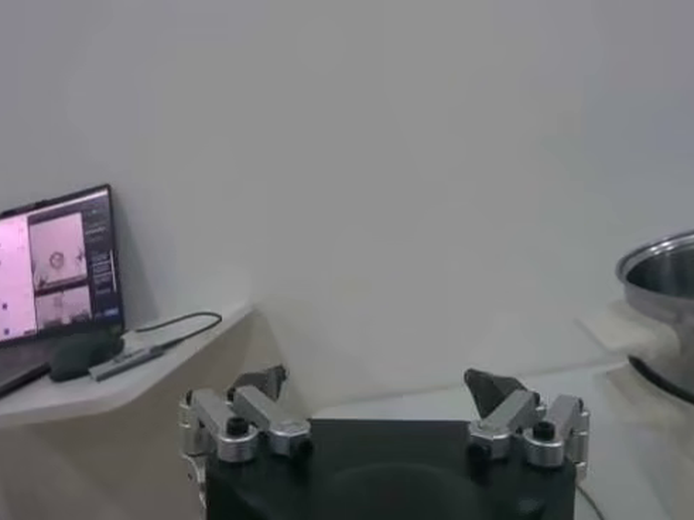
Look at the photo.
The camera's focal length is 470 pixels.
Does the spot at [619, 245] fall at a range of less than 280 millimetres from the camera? No.
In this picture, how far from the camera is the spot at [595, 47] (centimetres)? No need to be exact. 63 centimetres.
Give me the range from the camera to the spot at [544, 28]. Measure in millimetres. It's about 642 millimetres away.
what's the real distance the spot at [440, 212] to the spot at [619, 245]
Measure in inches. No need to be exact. They're about 10 inches apart.
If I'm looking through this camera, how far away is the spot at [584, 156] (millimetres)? 652 millimetres from the camera.
